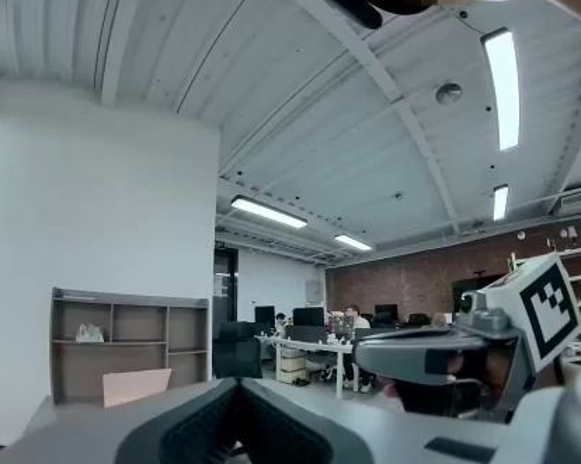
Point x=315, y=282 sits 5.00 m from the camera.
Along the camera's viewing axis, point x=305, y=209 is 3.54 m out.
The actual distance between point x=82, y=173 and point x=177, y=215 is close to 0.70 m.
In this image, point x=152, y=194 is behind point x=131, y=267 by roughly 0.24 m.
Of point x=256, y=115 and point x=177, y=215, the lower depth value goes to point x=177, y=215.
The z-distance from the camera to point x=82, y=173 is 0.93 m.
